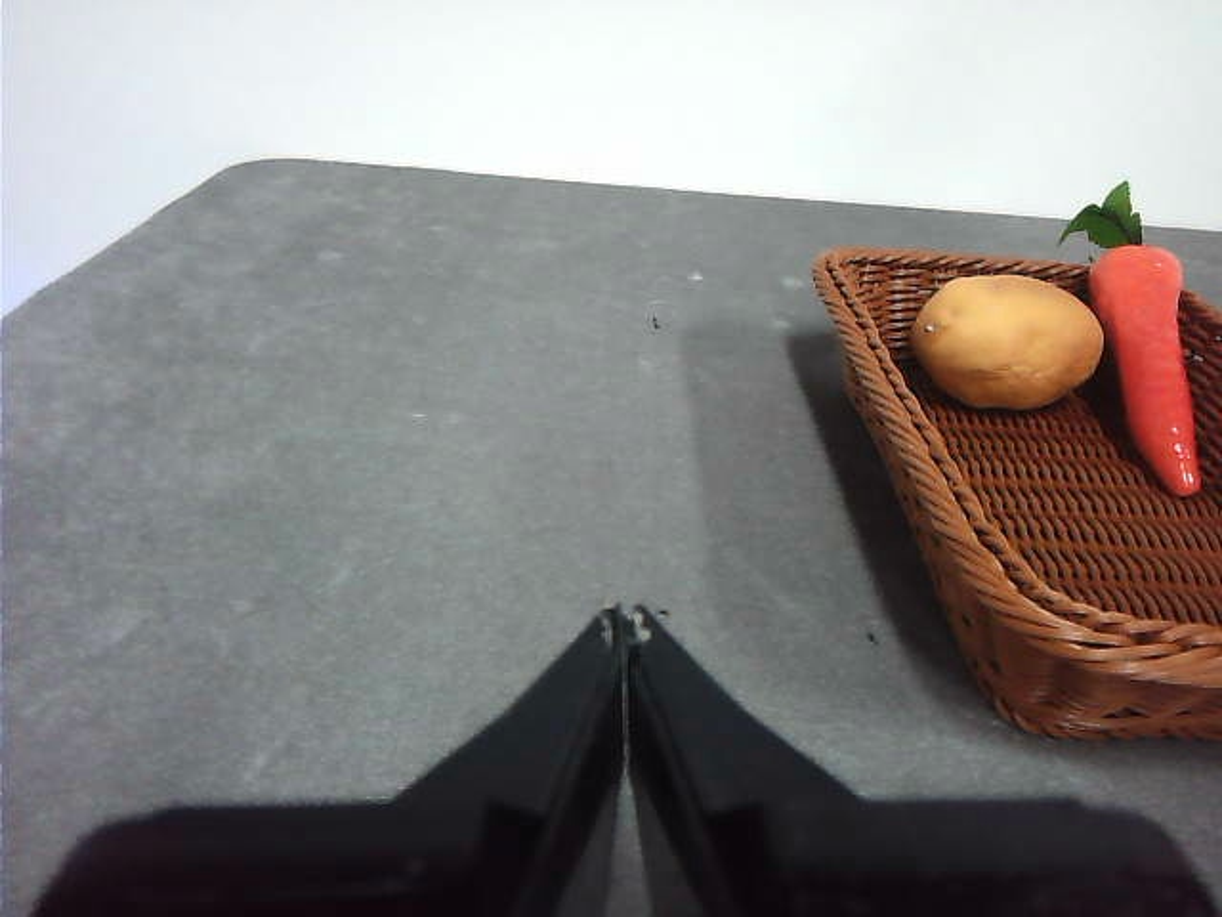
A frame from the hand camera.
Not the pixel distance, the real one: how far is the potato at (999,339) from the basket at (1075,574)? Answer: I'd say 11.6 centimetres.
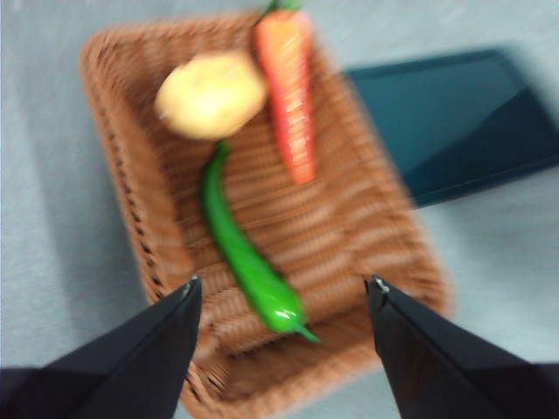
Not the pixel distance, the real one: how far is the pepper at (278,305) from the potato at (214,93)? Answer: I'd say 16.4 centimetres.
